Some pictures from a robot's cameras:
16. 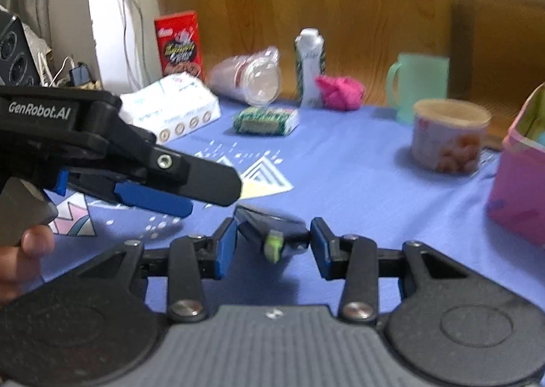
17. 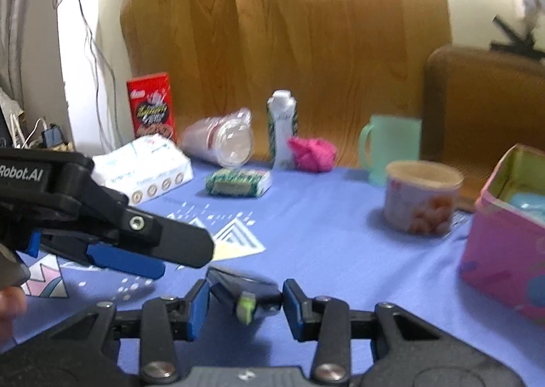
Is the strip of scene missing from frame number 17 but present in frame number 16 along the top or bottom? Bottom.
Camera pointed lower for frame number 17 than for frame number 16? No.
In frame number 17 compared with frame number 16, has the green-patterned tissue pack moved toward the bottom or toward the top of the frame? Toward the bottom.
